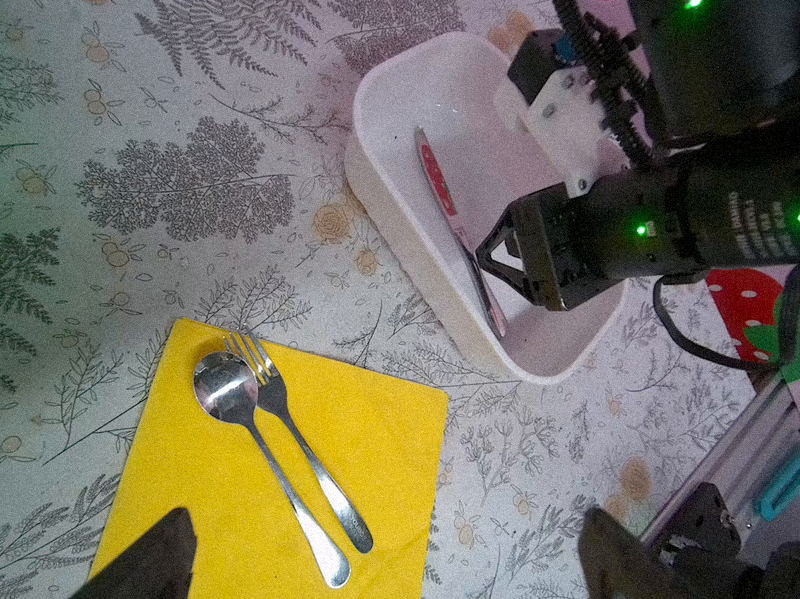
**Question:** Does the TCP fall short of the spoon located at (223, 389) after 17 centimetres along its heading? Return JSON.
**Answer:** {"result": false}

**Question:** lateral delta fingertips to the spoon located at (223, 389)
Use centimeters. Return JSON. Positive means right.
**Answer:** {"right_cm": -10.0}

